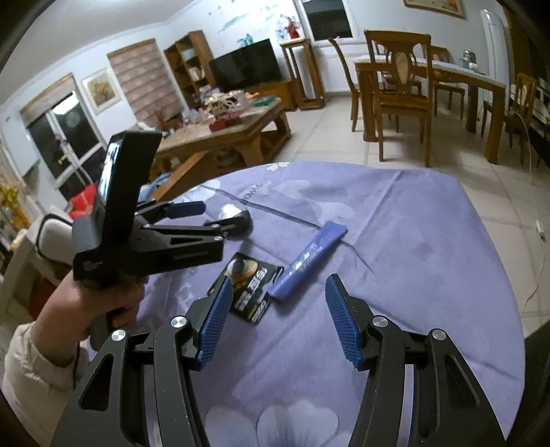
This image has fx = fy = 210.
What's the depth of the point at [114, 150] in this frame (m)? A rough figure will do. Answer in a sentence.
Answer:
Its depth is about 0.1 metres.
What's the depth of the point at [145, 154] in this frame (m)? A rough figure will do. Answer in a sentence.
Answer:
Its depth is about 0.1 metres.
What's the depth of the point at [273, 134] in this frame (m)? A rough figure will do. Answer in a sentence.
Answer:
Its depth is about 2.0 metres.
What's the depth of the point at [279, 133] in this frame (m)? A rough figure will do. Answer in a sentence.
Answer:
Its depth is about 2.0 metres.
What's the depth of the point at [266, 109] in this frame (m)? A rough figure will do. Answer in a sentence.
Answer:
Its depth is about 1.6 metres.
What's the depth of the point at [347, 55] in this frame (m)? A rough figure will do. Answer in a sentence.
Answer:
Its depth is about 2.1 metres.
